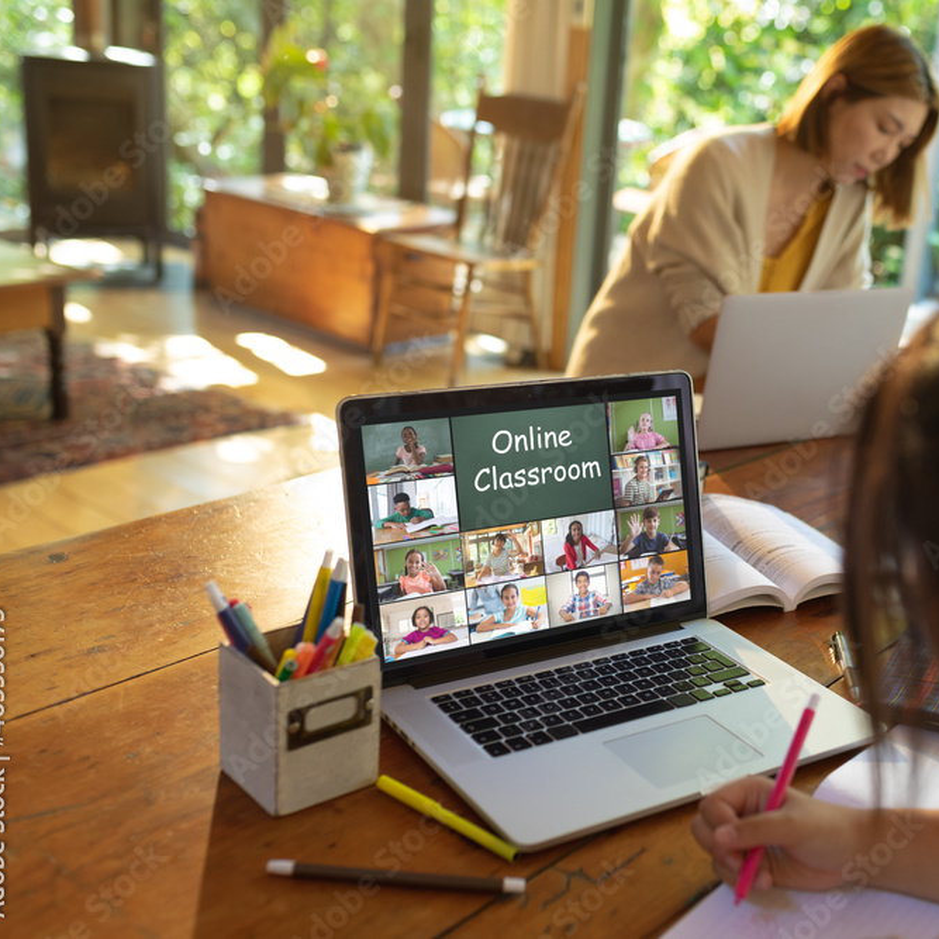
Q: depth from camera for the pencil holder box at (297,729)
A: ~106.6 centimetres
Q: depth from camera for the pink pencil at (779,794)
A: ~107.7 centimetres
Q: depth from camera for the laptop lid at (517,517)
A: ~125.7 centimetres
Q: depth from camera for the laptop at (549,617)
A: ~126.3 centimetres
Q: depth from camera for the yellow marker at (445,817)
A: ~108.2 centimetres
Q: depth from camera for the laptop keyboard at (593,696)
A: ~121.6 centimetres
